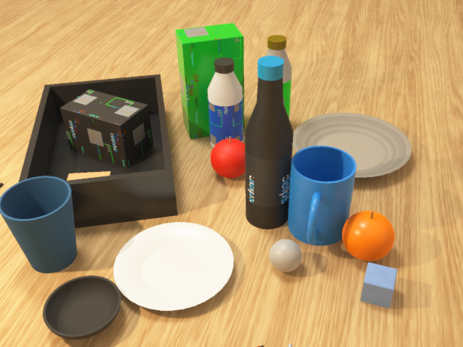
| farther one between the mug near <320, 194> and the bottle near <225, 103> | the bottle |
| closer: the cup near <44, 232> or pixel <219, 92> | the cup near <44, 232> |
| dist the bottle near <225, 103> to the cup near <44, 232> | 331 mm |
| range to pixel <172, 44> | 1217 mm |
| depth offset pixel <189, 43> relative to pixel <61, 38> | -477 mm |
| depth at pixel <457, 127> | 897 mm |
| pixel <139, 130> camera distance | 817 mm |
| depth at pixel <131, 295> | 597 mm |
